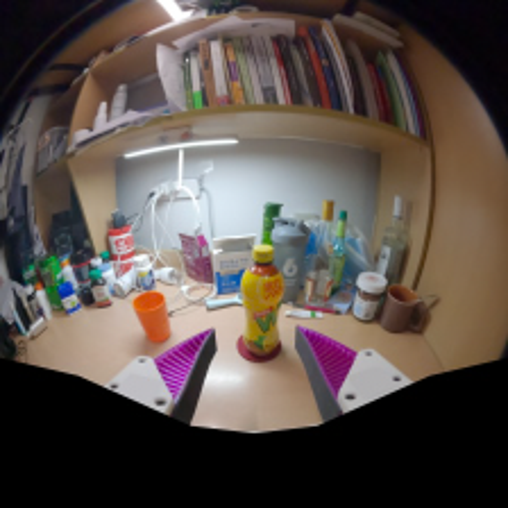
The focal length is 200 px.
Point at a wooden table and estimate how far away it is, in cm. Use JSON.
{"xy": [103, 357], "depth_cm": 27.9}
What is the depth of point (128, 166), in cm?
66.9
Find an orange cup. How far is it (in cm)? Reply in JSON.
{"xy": [155, 316], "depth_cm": 33.9}
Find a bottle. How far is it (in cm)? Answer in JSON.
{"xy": [264, 305], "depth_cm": 29.2}
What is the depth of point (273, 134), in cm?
50.0
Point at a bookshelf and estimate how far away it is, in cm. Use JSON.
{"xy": [273, 114], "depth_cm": 31.0}
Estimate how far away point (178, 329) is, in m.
0.410
